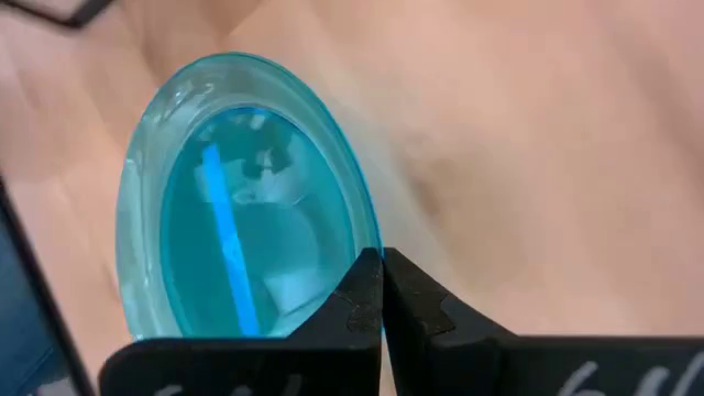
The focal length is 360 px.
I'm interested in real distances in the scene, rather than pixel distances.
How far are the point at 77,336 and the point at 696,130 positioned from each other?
32.8 centimetres

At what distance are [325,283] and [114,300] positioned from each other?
15.3 cm

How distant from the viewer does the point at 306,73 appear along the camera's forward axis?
0.159 metres

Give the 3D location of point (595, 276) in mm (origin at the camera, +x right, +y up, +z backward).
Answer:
(89, -28, -127)

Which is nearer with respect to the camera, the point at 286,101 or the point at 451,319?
the point at 451,319

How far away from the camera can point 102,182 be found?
0.681 ft

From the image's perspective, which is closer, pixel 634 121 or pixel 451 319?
pixel 451 319

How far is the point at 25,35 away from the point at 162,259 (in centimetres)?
18.2

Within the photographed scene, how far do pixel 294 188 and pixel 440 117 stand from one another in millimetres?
65

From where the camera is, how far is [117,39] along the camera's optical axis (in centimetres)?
19.6

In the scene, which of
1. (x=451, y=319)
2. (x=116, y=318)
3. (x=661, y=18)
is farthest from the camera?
(x=116, y=318)

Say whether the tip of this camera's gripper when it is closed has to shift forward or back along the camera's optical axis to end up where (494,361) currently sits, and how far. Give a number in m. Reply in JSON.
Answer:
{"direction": "back", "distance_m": 0.070}

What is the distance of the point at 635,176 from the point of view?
12.1cm

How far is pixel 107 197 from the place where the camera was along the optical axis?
0.207 meters

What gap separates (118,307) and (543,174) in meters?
0.238

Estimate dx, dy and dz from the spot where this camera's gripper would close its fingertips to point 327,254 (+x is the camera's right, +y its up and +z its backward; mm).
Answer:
(-19, -3, -29)

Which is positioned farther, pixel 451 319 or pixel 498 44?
pixel 498 44

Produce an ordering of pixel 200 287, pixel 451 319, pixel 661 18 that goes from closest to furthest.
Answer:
1. pixel 451 319
2. pixel 661 18
3. pixel 200 287

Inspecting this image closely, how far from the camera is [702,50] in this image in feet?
0.370

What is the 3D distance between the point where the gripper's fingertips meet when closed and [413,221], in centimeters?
4.3

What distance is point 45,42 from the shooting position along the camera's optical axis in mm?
216

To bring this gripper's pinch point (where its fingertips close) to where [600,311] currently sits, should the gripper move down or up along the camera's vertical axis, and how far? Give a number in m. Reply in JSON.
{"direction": "down", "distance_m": 0.022}

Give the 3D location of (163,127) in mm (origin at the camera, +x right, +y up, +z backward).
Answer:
(-84, 32, -159)

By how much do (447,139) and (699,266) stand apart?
0.093m

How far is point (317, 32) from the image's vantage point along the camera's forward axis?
0.155 metres

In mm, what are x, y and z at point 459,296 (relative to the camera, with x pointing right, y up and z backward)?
(44, -39, -144)

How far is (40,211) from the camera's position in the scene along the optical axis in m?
0.230
